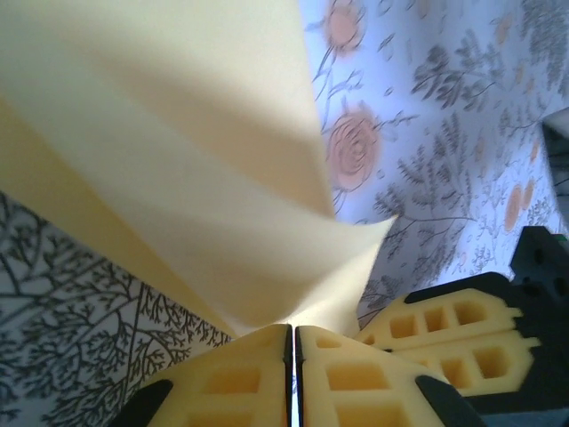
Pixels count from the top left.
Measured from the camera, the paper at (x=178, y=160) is 7.4 cm away.
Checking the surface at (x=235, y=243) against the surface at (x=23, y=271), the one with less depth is the surface at (x=23, y=271).
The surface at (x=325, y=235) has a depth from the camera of 11.2 cm.
